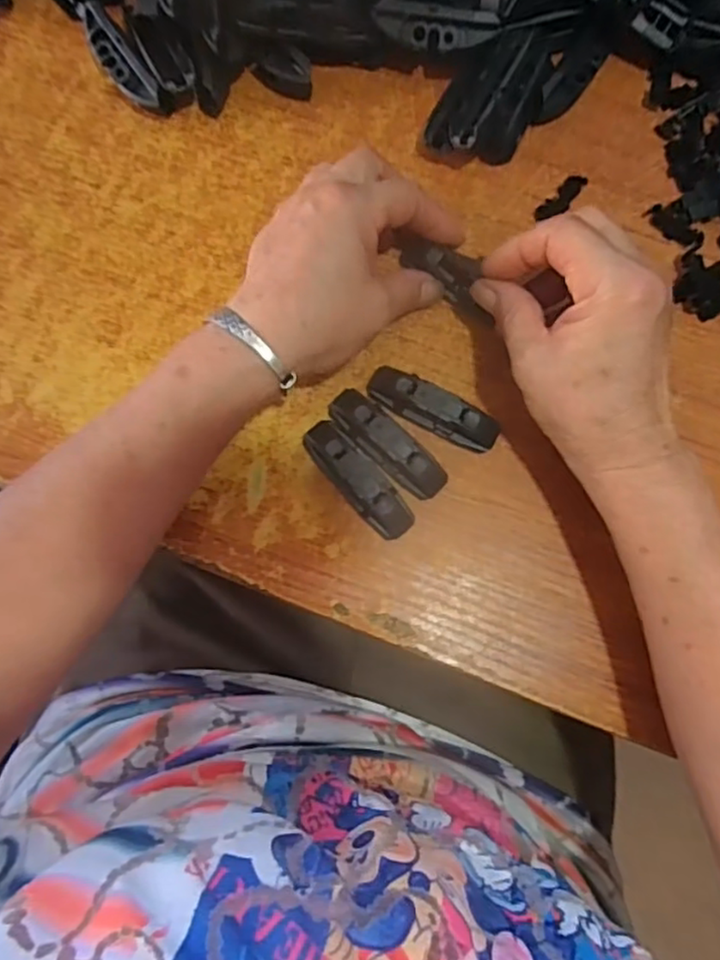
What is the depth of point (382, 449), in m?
0.34
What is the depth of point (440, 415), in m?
0.34
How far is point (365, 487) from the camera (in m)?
0.33
